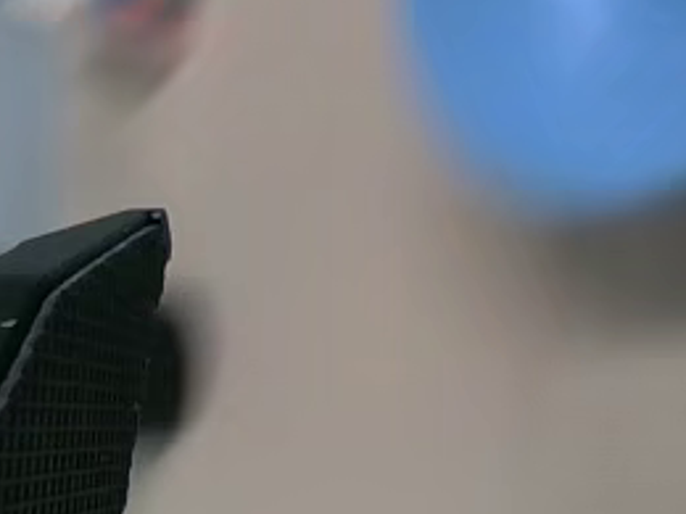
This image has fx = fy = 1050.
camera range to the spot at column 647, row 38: 23.5 cm
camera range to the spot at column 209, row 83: 48.3 cm
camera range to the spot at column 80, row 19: 49.1 cm
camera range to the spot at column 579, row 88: 23.6 cm
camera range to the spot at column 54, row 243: 9.3 cm
